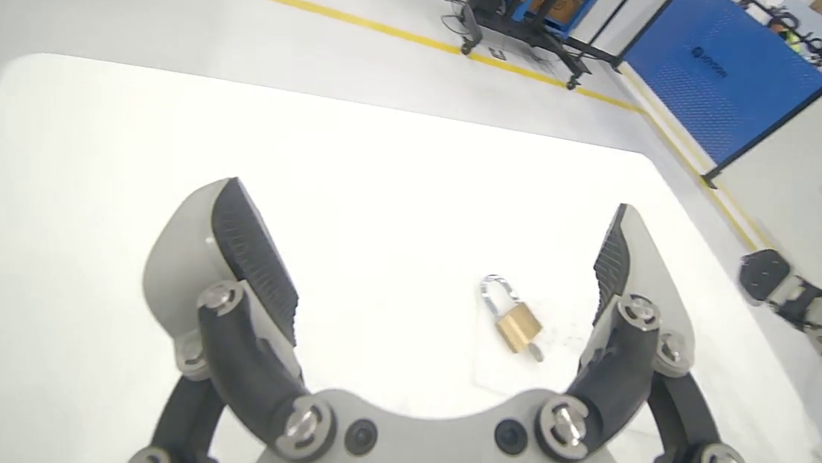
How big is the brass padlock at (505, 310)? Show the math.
Real size: about 9.9 cm
Edges: (482, 279), (542, 359)
Size in the image = sqrt((542 - 482)^2 + (359 - 279)^2) = 100 px
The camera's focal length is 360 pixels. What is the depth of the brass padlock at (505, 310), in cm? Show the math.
Depth = focal length * real size / size in the image = 360 * 9.9 / 100 = 35.6 cm
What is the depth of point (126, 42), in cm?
121.0
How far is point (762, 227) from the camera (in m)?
2.549
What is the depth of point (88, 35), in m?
1.150
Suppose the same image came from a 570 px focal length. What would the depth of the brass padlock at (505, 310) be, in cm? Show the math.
Depth = focal length * real size / size in the image = 570 * 9.9 / 100 = 56.4 cm
